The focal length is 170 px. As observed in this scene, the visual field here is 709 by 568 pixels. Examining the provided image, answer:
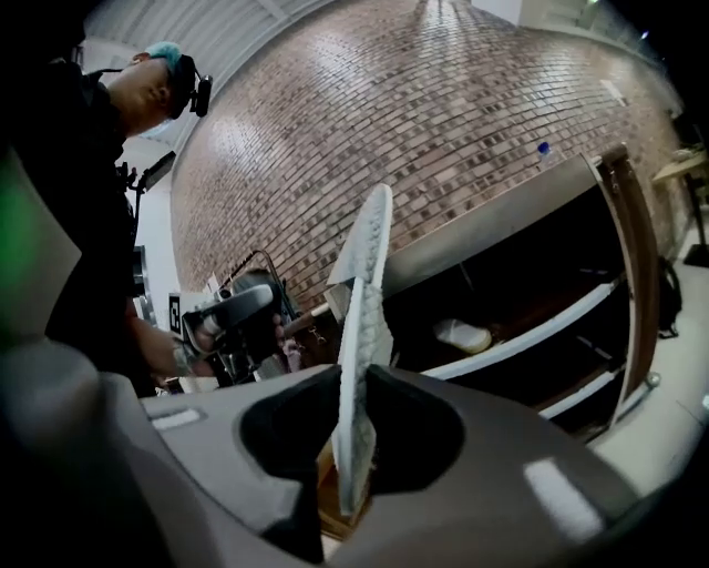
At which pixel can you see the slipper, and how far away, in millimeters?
(360, 312), 105 millimeters

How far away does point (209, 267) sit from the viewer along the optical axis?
57.88 inches

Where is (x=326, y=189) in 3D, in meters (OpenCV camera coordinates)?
(-0.179, -0.550, 0.890)

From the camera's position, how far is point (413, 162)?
2.333 ft

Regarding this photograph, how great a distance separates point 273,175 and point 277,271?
0.704 meters

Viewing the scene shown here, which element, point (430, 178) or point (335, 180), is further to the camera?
point (335, 180)

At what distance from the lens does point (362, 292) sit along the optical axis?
0.364ft

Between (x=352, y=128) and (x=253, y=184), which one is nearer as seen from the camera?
(x=352, y=128)

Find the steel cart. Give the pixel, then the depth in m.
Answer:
(499, 223), 0.247 m

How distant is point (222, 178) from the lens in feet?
4.180

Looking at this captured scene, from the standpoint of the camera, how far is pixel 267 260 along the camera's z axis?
0.815 metres

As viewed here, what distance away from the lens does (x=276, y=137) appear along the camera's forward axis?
3.227 feet

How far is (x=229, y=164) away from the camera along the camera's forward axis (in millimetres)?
1215

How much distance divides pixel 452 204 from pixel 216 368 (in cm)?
94.8

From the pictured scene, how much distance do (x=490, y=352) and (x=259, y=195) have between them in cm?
154.0

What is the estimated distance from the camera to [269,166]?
1026 millimetres

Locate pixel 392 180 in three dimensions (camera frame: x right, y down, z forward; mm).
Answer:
(180, -524, 760)

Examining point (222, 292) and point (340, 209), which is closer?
point (222, 292)

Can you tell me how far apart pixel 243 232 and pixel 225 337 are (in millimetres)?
1358
